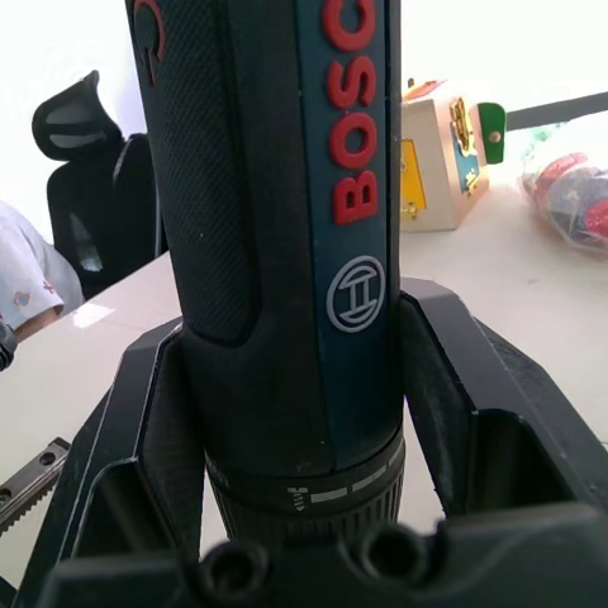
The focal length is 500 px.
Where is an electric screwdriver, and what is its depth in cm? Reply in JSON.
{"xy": [272, 95], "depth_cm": 5.9}
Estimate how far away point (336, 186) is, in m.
0.064
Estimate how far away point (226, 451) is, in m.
0.084
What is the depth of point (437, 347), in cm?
6.7
